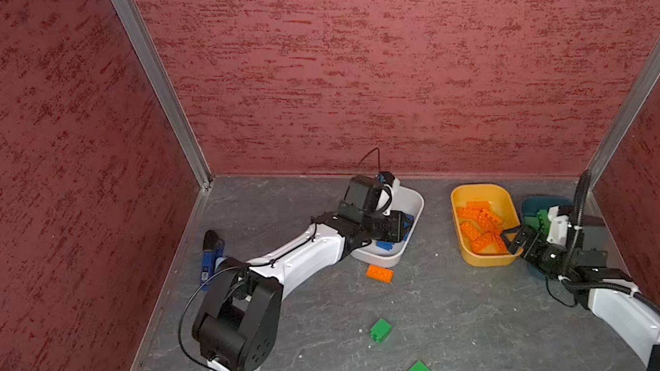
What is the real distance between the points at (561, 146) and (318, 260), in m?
0.885
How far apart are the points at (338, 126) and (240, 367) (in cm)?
75.4
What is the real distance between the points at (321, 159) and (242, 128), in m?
0.239
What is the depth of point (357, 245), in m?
0.733
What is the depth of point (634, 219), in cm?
107.5
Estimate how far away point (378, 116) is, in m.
1.098
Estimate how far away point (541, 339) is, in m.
0.918
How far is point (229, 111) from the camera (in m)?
1.095
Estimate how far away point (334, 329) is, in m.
0.929
